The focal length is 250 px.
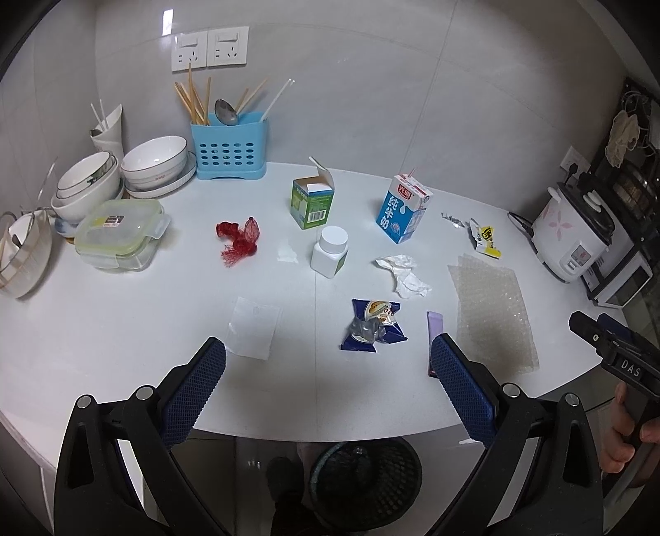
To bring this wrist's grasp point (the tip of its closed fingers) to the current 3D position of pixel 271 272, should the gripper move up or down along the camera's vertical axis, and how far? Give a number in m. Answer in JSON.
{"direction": "up", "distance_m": 0.033}

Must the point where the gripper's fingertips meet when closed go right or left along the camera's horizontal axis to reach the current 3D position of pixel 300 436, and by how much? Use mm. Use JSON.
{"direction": "left", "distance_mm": 30}

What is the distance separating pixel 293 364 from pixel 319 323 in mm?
66

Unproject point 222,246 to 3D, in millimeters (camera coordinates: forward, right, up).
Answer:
(383, -170, 39)

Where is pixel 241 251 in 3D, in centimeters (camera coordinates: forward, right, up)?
(37.0, -13.0, 2.9)

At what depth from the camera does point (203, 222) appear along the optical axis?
41.0 cm

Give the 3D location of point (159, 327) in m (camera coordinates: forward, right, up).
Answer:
(0.281, -0.227, -0.077)

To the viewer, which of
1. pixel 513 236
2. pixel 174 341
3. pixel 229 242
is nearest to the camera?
pixel 174 341

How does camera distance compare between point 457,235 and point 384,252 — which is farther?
point 457,235

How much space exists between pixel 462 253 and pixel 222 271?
1.494ft

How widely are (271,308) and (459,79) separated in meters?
0.587

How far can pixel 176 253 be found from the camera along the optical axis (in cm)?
35.9

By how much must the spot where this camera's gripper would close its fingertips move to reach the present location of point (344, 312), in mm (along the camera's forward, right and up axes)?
(218, 23, -22)

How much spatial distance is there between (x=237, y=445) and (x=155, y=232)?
88.2 centimetres

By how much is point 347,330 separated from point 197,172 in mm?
455

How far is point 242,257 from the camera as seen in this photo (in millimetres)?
377

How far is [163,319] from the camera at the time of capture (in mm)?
290

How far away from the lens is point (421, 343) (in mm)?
335

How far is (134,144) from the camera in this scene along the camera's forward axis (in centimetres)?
45.3

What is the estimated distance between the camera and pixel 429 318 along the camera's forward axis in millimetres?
364

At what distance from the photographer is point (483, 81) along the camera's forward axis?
36.2cm

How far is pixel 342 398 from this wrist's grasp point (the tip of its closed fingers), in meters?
0.186

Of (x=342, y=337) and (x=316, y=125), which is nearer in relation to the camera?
(x=342, y=337)

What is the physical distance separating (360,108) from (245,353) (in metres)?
0.506

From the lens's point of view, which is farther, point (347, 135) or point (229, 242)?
point (347, 135)

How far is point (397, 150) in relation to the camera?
0.535 metres

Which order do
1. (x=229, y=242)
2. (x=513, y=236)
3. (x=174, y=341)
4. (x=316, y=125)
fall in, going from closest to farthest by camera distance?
(x=174, y=341) < (x=229, y=242) < (x=316, y=125) < (x=513, y=236)
